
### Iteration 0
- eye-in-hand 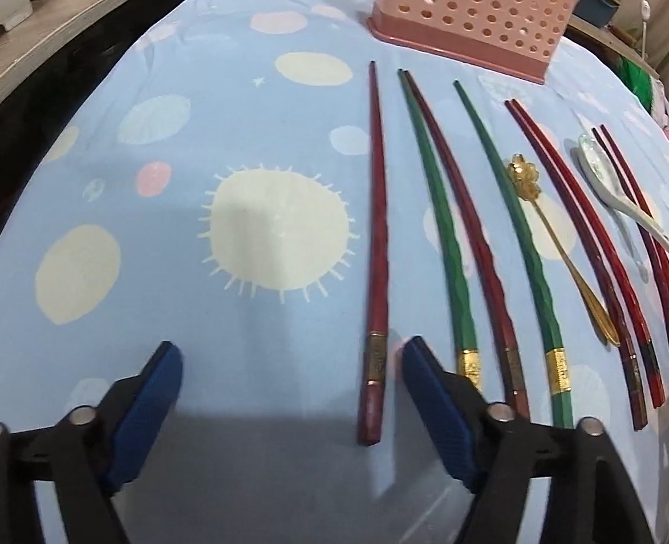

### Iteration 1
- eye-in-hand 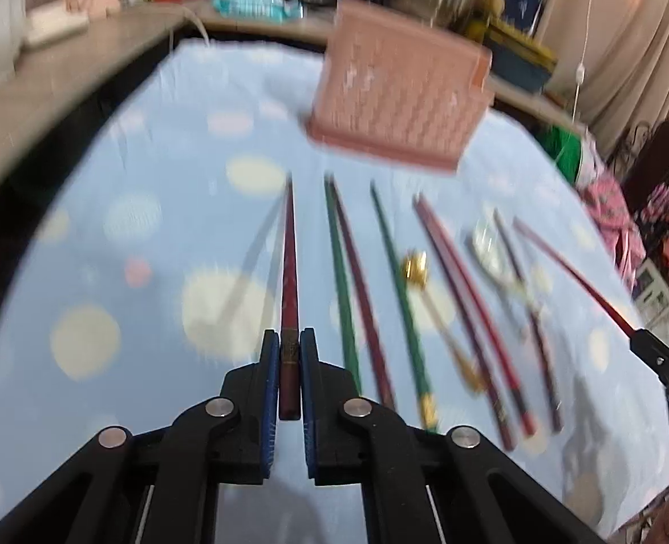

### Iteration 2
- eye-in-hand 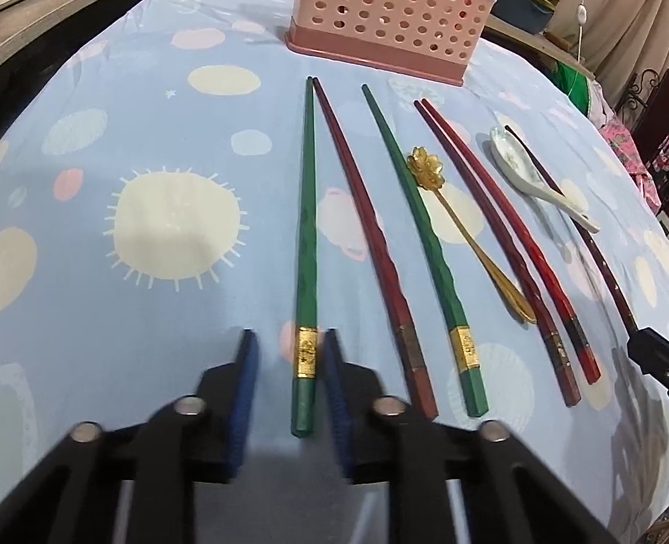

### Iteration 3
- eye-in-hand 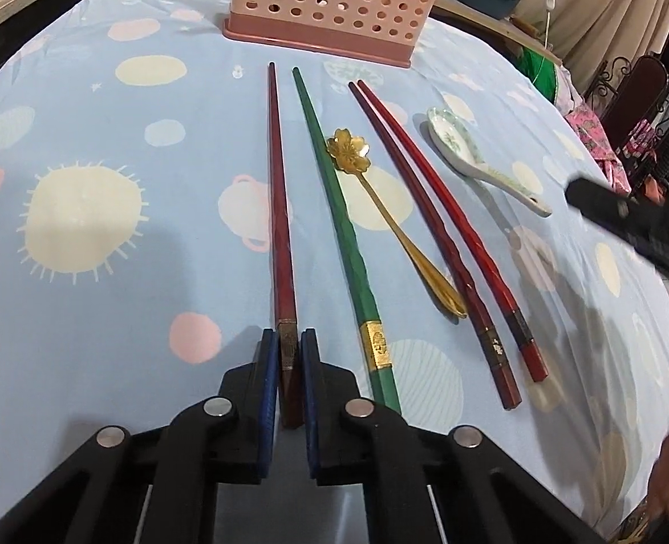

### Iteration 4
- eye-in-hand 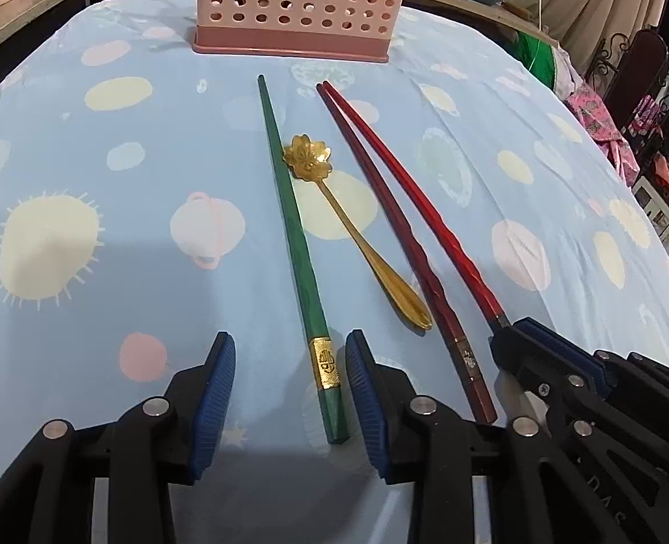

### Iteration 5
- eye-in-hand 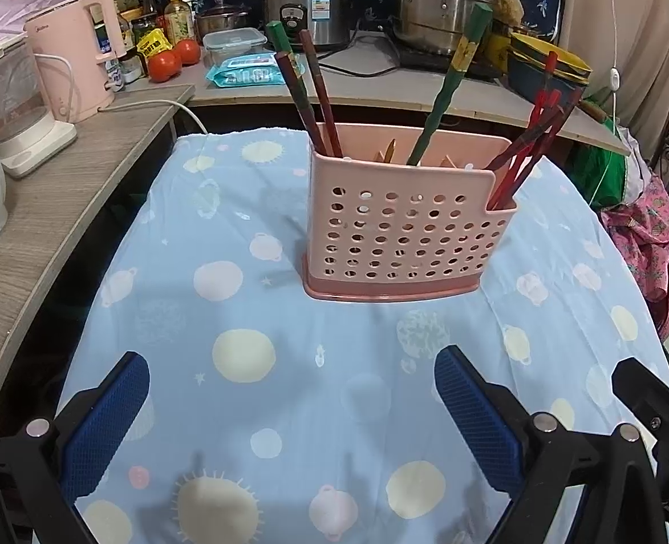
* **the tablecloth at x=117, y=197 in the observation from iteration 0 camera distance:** 14.2cm
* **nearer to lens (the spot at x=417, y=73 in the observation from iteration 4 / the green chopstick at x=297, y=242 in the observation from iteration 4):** the green chopstick at x=297, y=242 in the observation from iteration 4
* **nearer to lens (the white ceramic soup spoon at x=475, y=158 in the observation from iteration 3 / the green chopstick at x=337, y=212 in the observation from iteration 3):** the green chopstick
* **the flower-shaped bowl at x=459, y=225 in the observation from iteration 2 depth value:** 18.7cm
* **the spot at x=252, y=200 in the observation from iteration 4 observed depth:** 16.5cm
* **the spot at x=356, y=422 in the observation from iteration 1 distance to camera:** 7.2cm
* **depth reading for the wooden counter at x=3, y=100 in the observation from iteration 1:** 21.2cm
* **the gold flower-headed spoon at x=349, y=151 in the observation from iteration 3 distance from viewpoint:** 18.1cm
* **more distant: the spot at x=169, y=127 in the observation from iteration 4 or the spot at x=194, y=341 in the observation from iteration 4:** the spot at x=169, y=127 in the observation from iteration 4
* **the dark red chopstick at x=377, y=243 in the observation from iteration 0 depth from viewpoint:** 14.7cm
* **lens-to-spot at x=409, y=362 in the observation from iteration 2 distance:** 13.4cm
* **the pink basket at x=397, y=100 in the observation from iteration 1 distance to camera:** 31.0cm
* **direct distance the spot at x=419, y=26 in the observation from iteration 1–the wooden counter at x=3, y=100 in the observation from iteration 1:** 46.1cm
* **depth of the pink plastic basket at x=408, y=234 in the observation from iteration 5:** 27.6cm
